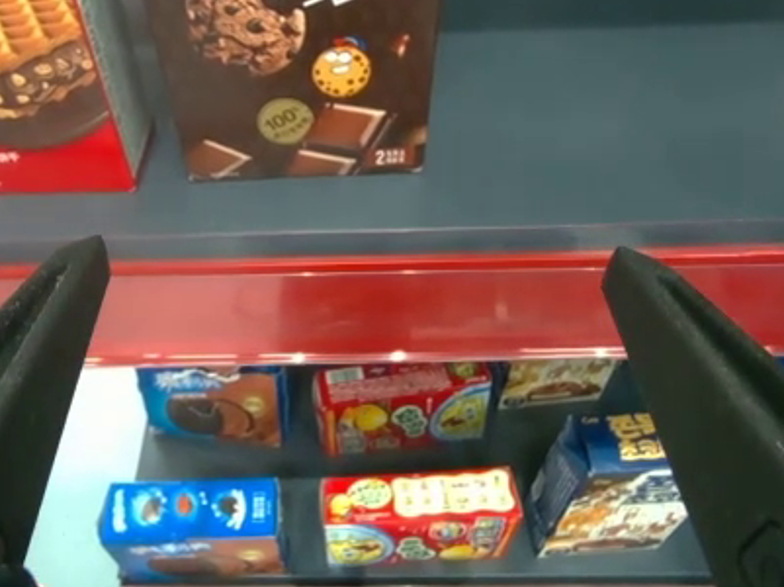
Physically, the waffle box at <442, 515> is about 13.7cm in length.
